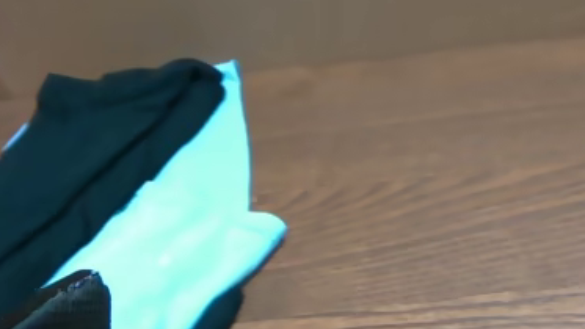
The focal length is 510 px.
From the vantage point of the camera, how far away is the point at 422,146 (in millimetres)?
430

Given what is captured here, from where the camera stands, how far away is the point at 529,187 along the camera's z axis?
0.362 metres

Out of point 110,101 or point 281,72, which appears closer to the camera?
point 110,101

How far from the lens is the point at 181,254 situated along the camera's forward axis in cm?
35.5

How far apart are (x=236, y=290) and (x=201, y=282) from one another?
0.071 ft

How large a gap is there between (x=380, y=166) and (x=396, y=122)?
0.230ft

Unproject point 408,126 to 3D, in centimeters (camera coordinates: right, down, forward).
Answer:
(10.8, -3.6, 46.3)

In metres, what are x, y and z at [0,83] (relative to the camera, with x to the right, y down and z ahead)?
(-0.359, -0.102, 0.670)

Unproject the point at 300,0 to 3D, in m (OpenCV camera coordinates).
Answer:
(0.010, -0.187, 0.570)

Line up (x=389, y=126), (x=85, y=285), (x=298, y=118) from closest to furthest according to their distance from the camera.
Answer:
(x=85, y=285)
(x=389, y=126)
(x=298, y=118)

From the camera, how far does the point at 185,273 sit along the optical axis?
0.338m

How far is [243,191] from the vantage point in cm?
41.9

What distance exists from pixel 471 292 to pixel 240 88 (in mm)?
373

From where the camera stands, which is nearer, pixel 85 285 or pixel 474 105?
pixel 85 285

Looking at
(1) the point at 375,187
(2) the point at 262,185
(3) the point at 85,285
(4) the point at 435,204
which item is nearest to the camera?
(3) the point at 85,285

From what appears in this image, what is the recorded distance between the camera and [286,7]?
577mm

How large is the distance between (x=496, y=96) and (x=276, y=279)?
28.7 cm

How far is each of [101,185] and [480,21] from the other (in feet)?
1.435

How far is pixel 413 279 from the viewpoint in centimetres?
31.5

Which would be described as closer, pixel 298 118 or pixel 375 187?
pixel 375 187

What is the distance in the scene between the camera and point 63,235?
1.260 ft

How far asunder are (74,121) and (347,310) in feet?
1.155

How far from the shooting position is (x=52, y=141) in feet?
1.641
